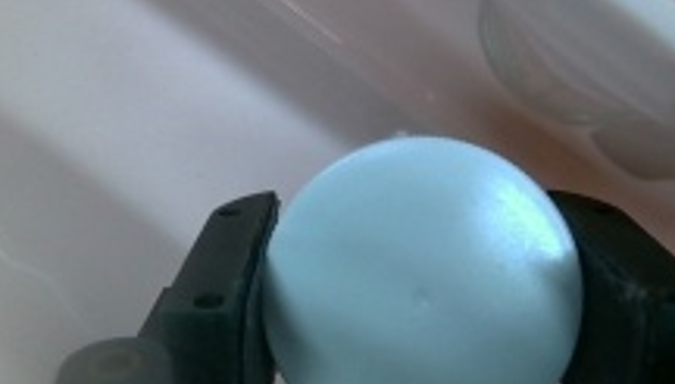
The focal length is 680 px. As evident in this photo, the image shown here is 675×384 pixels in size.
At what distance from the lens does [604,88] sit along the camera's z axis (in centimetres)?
16.8

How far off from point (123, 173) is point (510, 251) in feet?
0.394

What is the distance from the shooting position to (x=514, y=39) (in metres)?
0.168

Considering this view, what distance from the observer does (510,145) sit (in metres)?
0.170

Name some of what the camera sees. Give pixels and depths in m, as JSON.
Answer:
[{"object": "pale blue ball", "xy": [423, 298], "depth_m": 0.083}]

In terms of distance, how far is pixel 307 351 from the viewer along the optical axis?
8.5 centimetres

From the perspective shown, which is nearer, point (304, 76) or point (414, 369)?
point (414, 369)

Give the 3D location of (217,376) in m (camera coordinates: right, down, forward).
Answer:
(-0.013, 0.020, 0.074)

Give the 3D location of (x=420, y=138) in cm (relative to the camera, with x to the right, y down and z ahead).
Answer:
(1.1, -0.7, 8.9)

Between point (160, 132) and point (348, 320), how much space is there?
10.6cm

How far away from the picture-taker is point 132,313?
17.8cm

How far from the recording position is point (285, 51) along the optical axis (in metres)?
0.171

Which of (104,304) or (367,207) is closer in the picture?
(367,207)

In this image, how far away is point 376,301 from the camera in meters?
0.083

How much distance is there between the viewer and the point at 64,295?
0.586 ft

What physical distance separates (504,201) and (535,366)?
21mm

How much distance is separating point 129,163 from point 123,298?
35 millimetres
